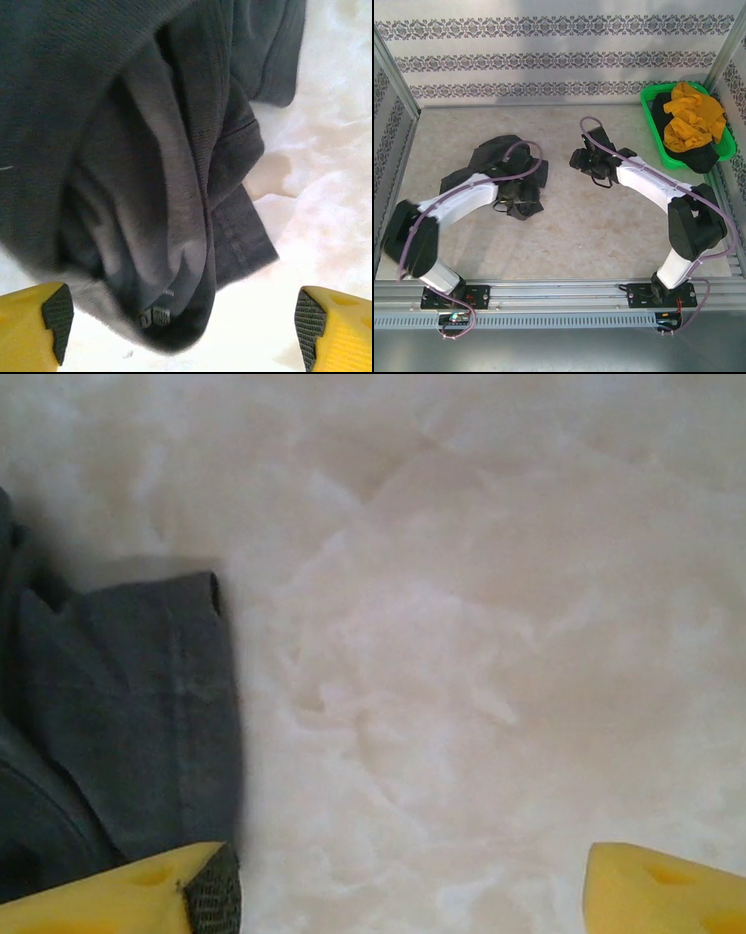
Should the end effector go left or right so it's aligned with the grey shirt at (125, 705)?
Left

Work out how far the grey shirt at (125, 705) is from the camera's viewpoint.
24.3 cm

